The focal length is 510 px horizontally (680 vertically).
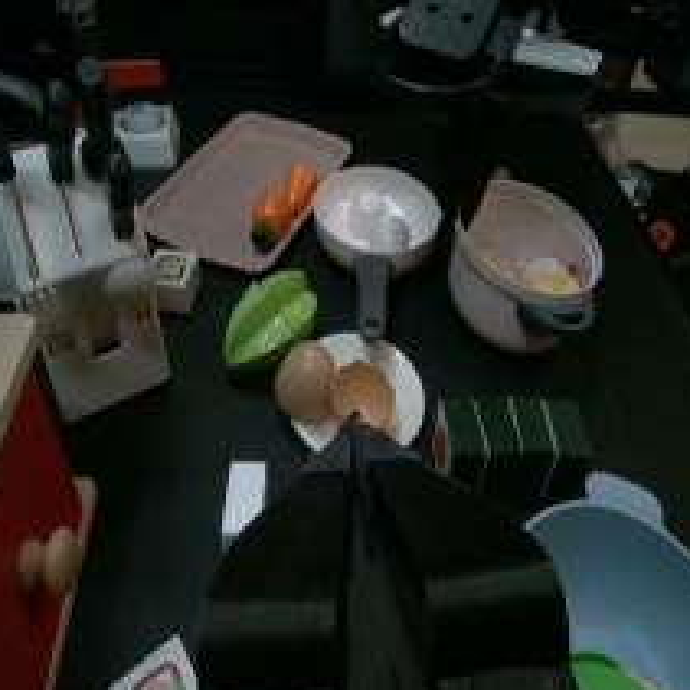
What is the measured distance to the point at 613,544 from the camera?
279 millimetres

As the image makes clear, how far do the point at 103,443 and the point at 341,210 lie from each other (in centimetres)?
26.7

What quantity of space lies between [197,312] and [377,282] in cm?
15.1

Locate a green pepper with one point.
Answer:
(266, 325)

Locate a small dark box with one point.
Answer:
(518, 443)

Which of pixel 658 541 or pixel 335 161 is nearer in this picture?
pixel 658 541

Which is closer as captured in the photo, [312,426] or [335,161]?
[312,426]

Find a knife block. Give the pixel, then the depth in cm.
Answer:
(83, 246), 29.7 cm

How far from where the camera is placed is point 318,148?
0.592 metres

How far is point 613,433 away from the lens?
1.224ft

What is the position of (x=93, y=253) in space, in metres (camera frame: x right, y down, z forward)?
(-0.146, -0.040, 0.297)

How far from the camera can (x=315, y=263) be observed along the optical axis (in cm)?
47.6

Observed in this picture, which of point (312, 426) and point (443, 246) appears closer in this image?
point (312, 426)

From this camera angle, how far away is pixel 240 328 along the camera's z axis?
1.203ft

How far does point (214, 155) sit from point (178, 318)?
20.6cm

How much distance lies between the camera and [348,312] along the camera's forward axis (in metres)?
0.438

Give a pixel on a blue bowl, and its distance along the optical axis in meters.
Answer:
[662, 649], 0.268 meters

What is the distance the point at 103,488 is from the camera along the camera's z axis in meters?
0.325

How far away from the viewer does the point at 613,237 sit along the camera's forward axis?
52.1 centimetres

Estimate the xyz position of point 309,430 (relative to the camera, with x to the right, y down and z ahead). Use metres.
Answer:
(-0.024, 0.043, 0.342)

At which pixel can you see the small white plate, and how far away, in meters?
(410, 403), 0.366 meters

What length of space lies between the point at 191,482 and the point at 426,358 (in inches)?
7.58
